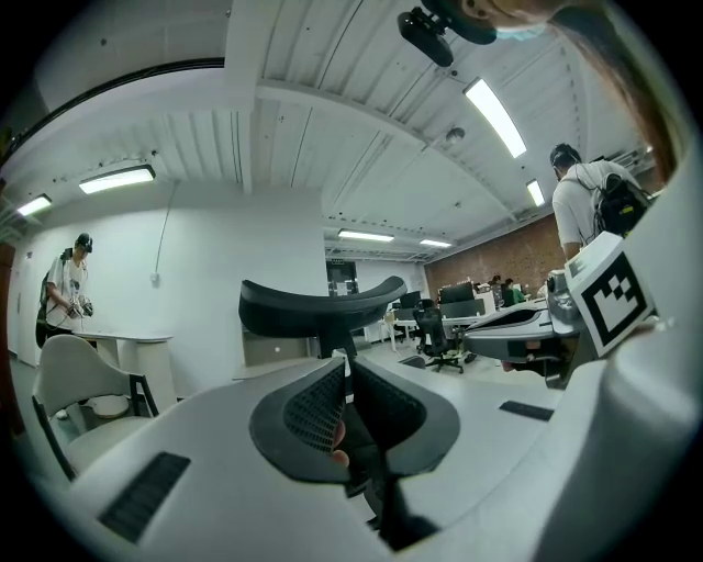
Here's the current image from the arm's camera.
Input: distance from camera to pixel x=219, y=166, in metres?
Output: Roughly 1.40 m from the viewpoint.
Input: Would you say pixel x=434, y=153 or the headrest at pixel x=319, y=306 is farther from the camera?
Output: Pixel x=434, y=153 lies farther out.
Input: Determine whether pixel x=322, y=288 is positioned farther from the camera than pixel x=359, y=191.
Output: No
Input: Work out how far pixel x=278, y=189 is from the camera's viewpoint. Answer in metres.
Output: The depth is 1.97 m.
Input: which is nearer, pixel x=391, y=198 or pixel x=212, y=283
Output: Should be pixel x=212, y=283.
